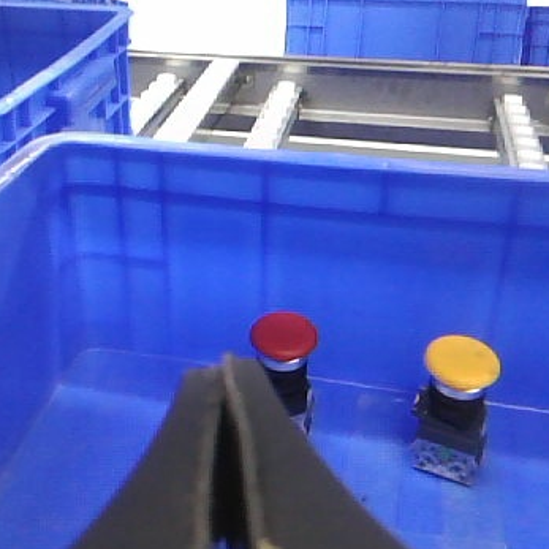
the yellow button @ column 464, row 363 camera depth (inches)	15.8
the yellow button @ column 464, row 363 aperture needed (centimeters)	3.7
